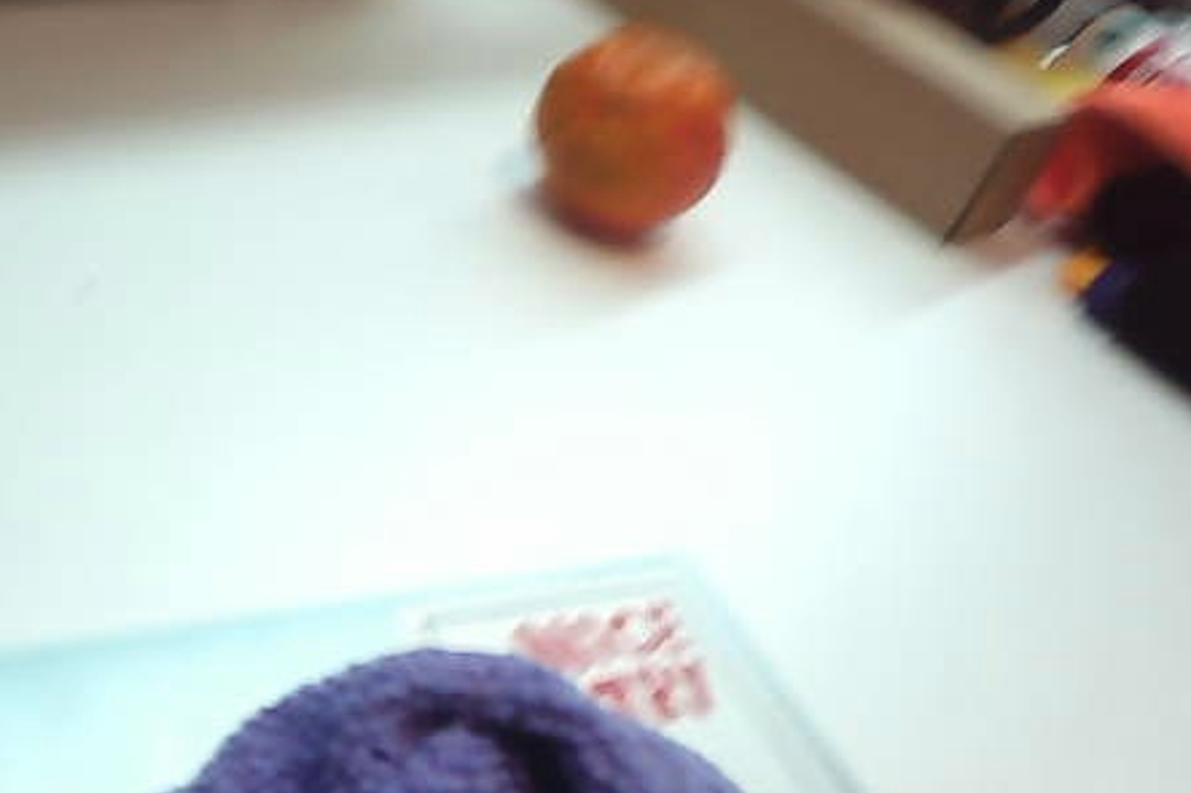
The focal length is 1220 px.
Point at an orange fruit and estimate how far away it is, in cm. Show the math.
Location: (633, 114)
Opposite edges: (545, 181), (726, 76)
Apparent size = sqrt((726 - 545)^2 + (181 - 76)^2) = 209 px
Physical size: about 8.1 cm
Depth = focal length * physical size / apparent size = 1220 * 8.1 / 209 = 47.3 cm
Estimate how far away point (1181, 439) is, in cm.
52.7
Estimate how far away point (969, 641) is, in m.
0.387
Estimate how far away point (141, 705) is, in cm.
25.9
